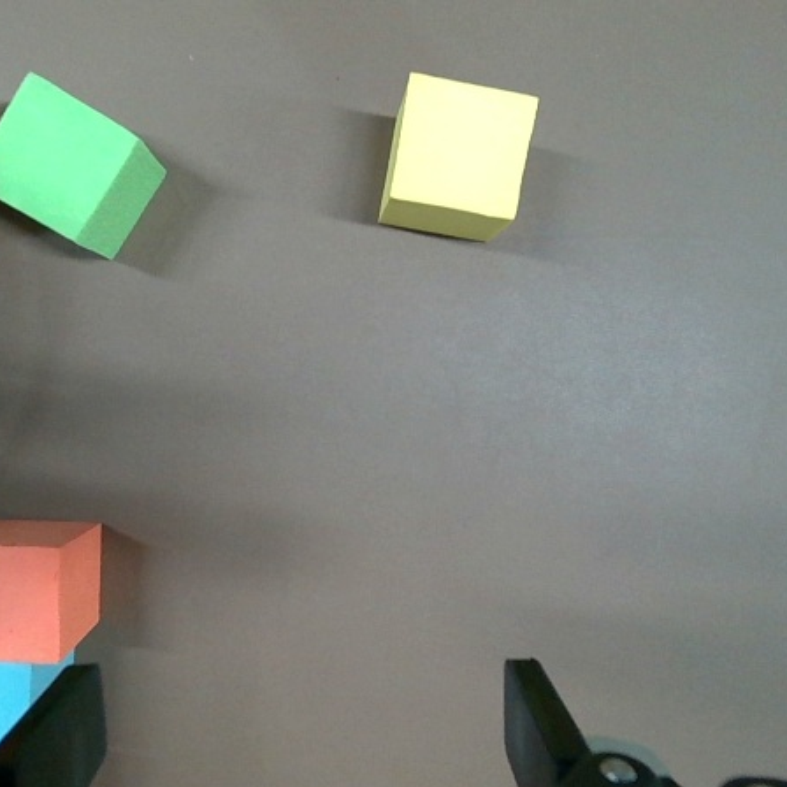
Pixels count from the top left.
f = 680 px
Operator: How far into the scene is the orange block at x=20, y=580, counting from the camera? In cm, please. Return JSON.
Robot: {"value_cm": 33.7}
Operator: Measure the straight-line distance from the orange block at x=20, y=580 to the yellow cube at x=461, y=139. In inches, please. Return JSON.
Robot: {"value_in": 12.0}
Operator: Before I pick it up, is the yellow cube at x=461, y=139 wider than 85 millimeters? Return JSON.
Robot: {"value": false}
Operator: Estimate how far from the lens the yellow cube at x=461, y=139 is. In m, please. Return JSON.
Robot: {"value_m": 0.325}
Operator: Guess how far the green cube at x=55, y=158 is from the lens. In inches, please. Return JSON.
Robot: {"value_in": 12.6}
